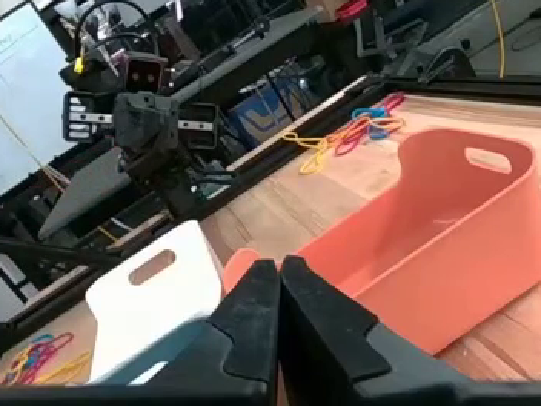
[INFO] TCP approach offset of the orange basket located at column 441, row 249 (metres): 0.149
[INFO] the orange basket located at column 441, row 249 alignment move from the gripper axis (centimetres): 10.2 to the right, 6.8 down
